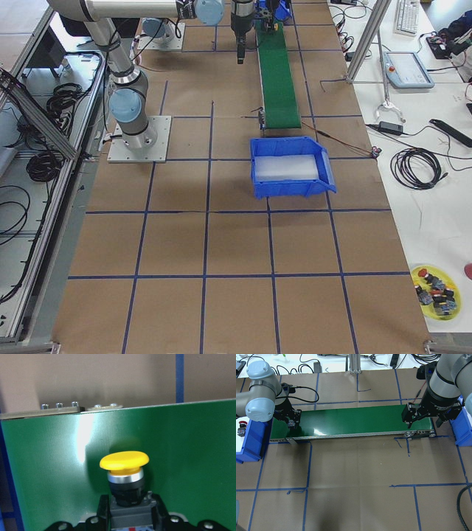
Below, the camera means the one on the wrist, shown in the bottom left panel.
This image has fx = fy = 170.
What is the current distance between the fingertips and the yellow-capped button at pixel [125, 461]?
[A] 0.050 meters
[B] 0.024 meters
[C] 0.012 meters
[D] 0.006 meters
A
